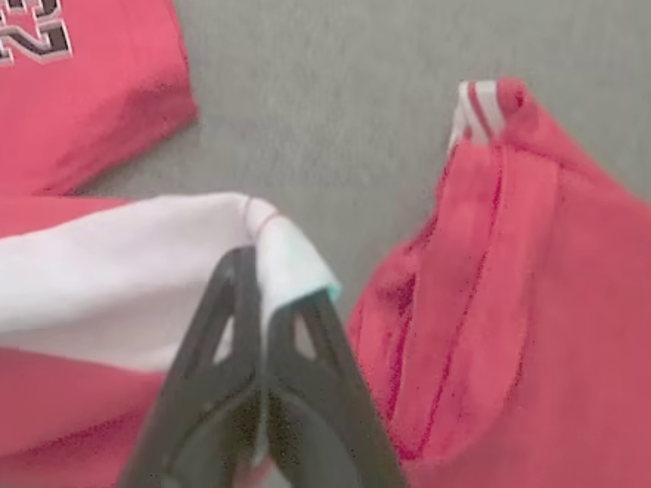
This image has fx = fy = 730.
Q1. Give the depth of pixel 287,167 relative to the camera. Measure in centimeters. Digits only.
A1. 28.2

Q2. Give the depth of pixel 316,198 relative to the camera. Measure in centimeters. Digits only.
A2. 27.9

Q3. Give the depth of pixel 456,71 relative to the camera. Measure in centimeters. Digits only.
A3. 32.2

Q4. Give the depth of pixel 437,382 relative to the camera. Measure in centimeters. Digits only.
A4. 22.6

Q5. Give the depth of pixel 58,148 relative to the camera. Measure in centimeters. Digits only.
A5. 24.5

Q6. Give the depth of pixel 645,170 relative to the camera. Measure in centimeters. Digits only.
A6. 32.5

